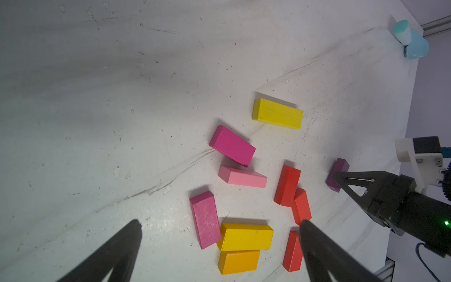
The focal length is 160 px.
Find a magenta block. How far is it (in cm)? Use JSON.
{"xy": [202, 204], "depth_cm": 19.3}
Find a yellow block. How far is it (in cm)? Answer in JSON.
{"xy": [273, 113], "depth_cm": 23.1}
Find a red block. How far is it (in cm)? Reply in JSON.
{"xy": [290, 174], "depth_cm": 25.9}
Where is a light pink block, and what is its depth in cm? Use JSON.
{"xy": [235, 176], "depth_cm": 19.4}
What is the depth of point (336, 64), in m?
0.309
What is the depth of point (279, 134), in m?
0.260
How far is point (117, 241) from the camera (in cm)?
7.5
